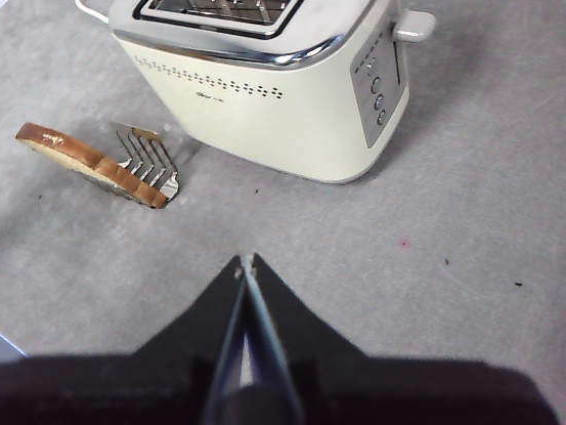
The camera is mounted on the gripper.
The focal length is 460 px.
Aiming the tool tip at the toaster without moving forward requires 14 millimetres to the right and 45 millimetres up.
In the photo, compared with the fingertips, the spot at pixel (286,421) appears lower.
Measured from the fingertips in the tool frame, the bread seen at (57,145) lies 170 millimetres to the left, 52 millimetres down and 296 millimetres forward.
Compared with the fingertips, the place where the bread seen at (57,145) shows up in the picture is higher.
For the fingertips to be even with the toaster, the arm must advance 244 millimetres.
